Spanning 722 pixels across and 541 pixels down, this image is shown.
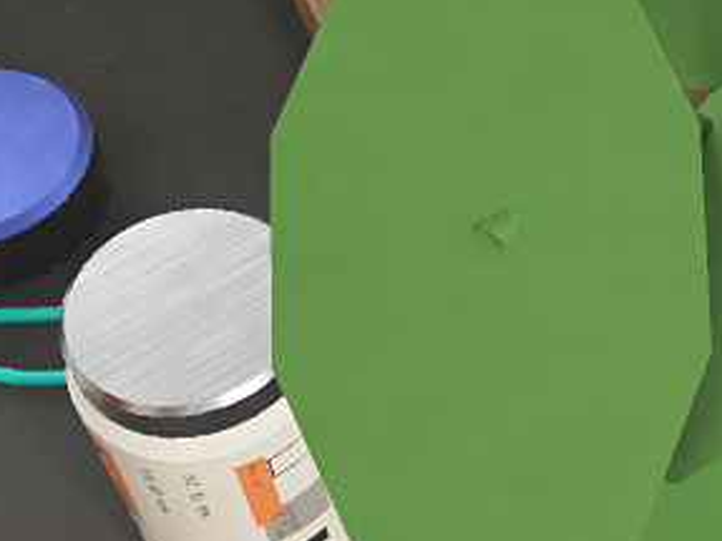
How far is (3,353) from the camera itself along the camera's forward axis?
0.666 meters

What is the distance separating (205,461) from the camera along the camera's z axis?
1.599 ft

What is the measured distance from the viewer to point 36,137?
678mm

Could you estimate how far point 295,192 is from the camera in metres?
0.209

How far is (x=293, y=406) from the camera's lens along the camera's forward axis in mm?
204

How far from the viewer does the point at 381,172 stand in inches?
8.21

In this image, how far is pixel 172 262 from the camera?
0.502 m

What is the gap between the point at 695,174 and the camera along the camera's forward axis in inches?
8.05

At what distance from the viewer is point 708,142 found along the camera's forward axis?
0.817ft
